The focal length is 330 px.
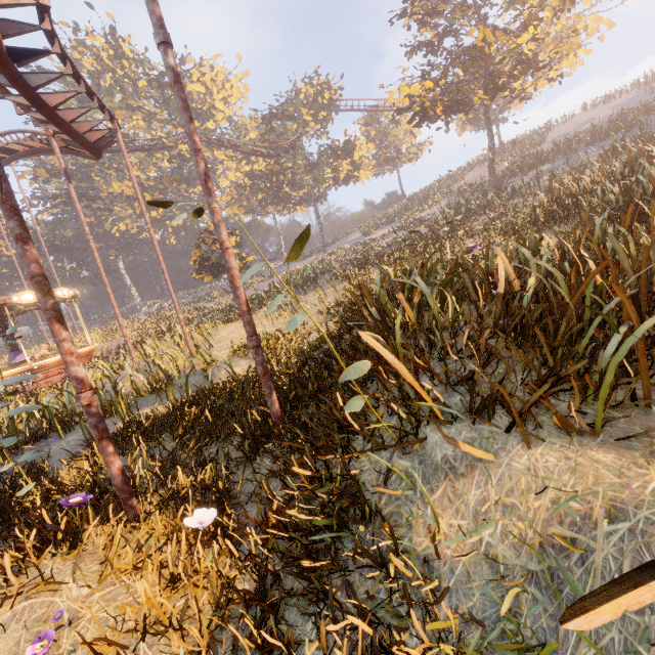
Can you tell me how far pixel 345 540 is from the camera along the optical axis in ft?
8.63

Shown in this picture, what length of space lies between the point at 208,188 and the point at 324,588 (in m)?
4.53

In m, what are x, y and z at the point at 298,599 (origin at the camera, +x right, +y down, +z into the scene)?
(-0.22, 2.04, 2.46)

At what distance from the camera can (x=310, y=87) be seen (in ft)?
123

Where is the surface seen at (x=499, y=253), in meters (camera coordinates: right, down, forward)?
(2.38, -1.02, 4.52)

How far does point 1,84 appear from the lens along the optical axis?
8453 millimetres

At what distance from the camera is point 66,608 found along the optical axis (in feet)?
9.36

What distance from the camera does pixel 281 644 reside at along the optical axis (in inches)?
83.3

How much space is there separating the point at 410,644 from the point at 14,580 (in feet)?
11.3

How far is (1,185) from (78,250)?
65169 millimetres

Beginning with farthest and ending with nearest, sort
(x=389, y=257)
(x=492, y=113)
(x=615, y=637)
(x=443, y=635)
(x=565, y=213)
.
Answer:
(x=492, y=113), (x=389, y=257), (x=565, y=213), (x=443, y=635), (x=615, y=637)

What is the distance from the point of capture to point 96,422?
12.7ft

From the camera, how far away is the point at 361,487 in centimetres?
246

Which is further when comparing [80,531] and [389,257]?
[389,257]

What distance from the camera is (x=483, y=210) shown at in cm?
2084

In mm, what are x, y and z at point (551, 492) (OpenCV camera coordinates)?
(1323, 978, 1938)

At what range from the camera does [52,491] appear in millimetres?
5578

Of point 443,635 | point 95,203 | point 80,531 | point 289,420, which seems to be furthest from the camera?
point 95,203

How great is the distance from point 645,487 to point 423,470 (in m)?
1.25

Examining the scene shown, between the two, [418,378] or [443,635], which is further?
[418,378]

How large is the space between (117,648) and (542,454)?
3.47 meters

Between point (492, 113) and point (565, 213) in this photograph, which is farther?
point (492, 113)

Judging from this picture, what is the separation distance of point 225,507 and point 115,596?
1225mm
